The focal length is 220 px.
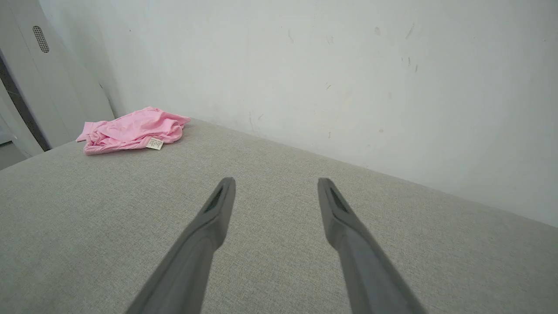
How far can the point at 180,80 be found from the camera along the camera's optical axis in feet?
2.522

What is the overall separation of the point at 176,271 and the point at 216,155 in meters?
0.373

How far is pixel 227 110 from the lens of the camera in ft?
2.407

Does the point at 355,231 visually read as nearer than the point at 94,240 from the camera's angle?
Yes

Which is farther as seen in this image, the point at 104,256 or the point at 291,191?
the point at 291,191

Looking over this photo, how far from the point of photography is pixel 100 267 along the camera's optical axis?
230mm

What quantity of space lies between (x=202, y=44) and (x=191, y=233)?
71.8cm

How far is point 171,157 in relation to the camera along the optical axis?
403mm

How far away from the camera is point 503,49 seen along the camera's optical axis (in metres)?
0.366

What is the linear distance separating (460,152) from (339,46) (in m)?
0.365

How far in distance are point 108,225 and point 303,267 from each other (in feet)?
0.817

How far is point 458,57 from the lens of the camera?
1.322ft

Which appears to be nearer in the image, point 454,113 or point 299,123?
point 454,113

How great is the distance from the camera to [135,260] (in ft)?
0.774

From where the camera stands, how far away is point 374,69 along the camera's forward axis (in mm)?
480

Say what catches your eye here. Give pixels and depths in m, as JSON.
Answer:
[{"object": "garment", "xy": [131, 129], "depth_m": 0.452}]

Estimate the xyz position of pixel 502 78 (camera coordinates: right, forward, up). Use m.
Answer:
(0.427, 0.384, 0.148)

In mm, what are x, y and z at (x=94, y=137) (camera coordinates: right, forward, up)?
(-366, 423, 38)
